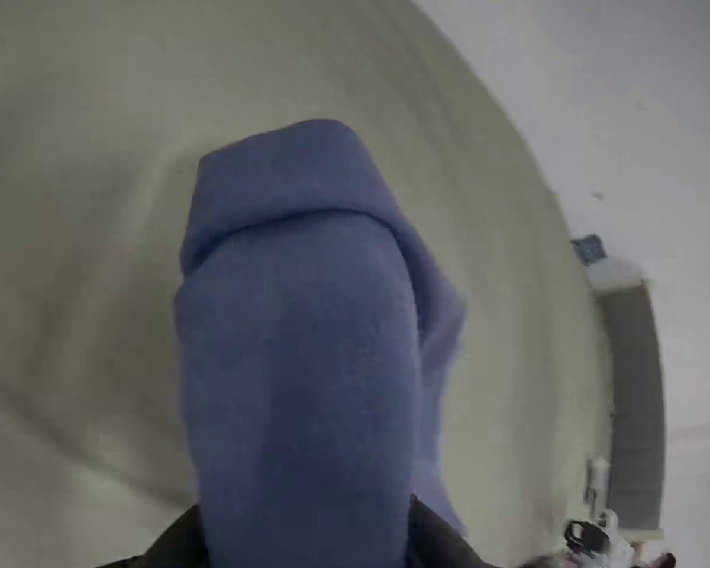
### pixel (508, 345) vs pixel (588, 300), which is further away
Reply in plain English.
In terms of distance to the camera, between pixel (508, 345) and pixel (588, 300) the larger belongs to pixel (588, 300).

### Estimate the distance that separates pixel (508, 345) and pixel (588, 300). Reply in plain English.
Straight-line distance, pixel (508, 345) to pixel (588, 300): 1168 mm.

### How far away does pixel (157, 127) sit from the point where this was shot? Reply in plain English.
Relative to the camera, pixel (157, 127) sits at a depth of 132 mm.

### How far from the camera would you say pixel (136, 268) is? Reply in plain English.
The camera is separated from pixel (136, 268) by 111 mm.

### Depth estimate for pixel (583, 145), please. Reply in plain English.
As far as I can tell, pixel (583, 145) is 969 mm from the camera.

